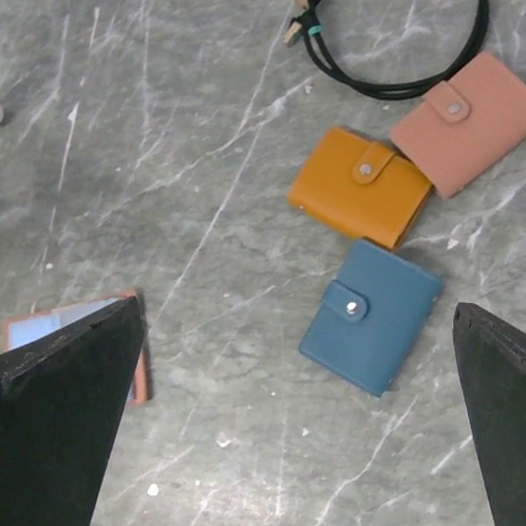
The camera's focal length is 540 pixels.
If this photo were mirrored left to right, would the pink card holder seen at 481,110 end up on the left half?
A) no
B) yes
B)
In a right-to-left scan of the image, is the pink card holder seen at 481,110 met before or after the midpoint?
A) after
B) before
B)
